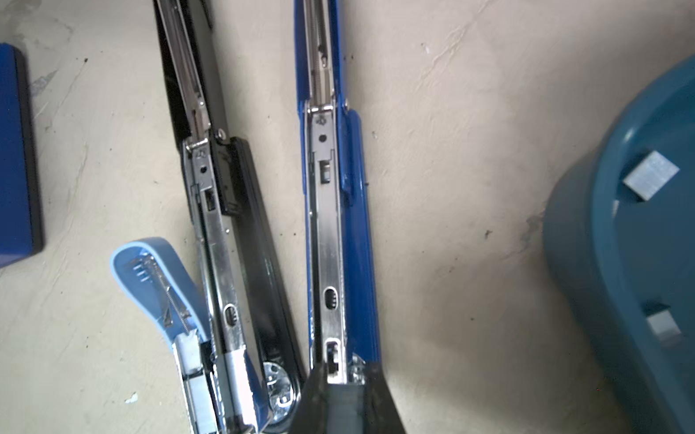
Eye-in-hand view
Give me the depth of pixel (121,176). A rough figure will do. 8 inches
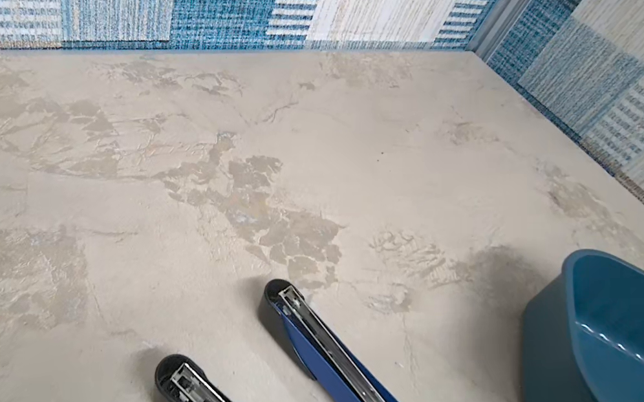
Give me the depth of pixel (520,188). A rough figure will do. 23 inches
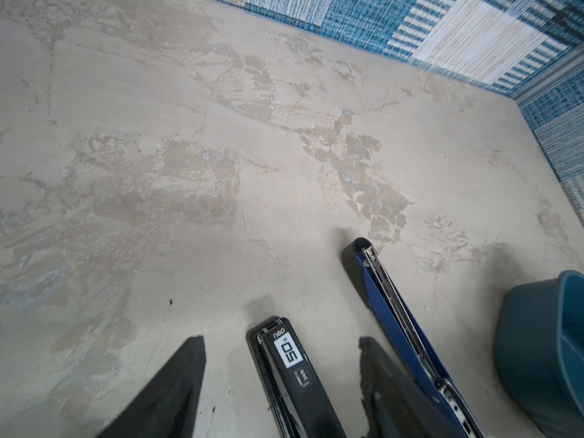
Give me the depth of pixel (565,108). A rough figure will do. 23 inches
